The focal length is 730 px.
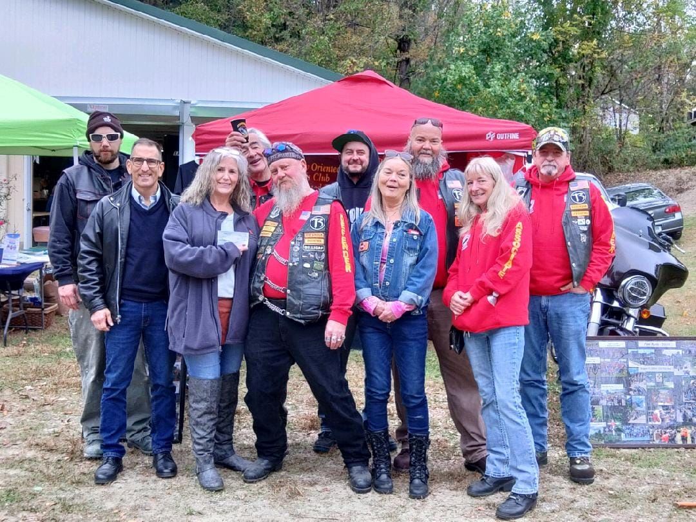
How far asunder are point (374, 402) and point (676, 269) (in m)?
3.45

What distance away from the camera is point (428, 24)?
71.9 feet

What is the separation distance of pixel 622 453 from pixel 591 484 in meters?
0.60

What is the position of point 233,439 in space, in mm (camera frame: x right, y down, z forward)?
(-749, 1167, 4805)

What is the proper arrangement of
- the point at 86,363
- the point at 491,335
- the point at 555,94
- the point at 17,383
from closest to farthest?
the point at 491,335 → the point at 86,363 → the point at 17,383 → the point at 555,94

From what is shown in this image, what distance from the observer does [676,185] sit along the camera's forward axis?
23.4 metres

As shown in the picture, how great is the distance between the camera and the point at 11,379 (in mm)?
6215

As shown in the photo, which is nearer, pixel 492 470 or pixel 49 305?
pixel 492 470

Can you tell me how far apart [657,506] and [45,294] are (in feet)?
24.9

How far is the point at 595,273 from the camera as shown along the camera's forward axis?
396 cm

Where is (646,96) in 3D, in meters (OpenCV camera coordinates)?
(9.92, -5.47, 24.38)

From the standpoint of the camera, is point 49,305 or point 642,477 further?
point 49,305

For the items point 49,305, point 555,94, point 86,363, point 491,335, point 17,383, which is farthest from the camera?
point 555,94

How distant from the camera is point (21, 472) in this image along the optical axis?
4203 millimetres

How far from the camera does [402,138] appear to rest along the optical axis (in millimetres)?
6008

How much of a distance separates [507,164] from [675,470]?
3.36m

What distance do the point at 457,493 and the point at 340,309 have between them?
120 centimetres

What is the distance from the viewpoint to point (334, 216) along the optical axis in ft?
12.7

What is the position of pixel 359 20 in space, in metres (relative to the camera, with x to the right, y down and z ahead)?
(0.31, -6.68, 20.38)

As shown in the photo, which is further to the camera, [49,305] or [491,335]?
[49,305]

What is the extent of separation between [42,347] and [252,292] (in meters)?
4.44

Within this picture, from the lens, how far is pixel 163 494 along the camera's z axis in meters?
3.90

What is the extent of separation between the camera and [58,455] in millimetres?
4469
